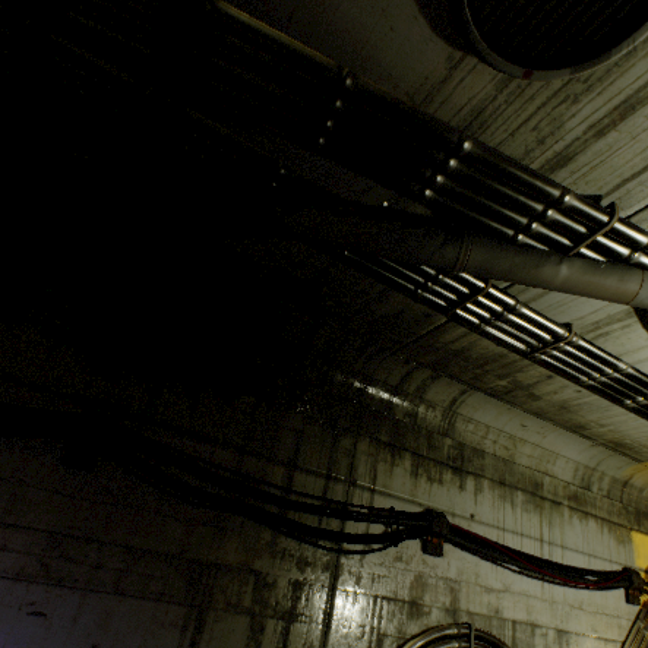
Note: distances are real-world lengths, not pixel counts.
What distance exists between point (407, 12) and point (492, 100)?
0.52 m

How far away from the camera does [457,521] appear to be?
434 centimetres

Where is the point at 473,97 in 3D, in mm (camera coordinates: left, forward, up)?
(-672, 2152, 995)

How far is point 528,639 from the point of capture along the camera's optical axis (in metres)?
4.19

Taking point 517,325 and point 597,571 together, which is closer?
point 517,325

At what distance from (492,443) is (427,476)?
998 mm

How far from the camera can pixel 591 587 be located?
483cm

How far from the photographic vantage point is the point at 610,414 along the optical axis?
14.7 ft

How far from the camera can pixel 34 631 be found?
2.66 m

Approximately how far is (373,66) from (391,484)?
332cm

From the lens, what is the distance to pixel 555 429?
4.99 m

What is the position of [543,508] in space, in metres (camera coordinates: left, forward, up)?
(-2.46, 4.94, -2.07)

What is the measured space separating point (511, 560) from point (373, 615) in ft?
5.39

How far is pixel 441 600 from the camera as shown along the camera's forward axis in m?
3.93

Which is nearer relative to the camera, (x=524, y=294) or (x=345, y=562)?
(x=524, y=294)

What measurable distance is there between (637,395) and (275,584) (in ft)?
11.1

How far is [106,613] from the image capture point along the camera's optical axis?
9.32 ft

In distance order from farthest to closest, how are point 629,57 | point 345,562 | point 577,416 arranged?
1. point 577,416
2. point 345,562
3. point 629,57

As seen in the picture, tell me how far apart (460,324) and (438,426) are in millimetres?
1468

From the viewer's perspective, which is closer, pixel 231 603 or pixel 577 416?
pixel 231 603

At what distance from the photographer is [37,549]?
2.83 m

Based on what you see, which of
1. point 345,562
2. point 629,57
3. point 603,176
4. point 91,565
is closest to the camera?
point 629,57

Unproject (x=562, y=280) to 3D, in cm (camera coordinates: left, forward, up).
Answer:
(-136, 262, 24)
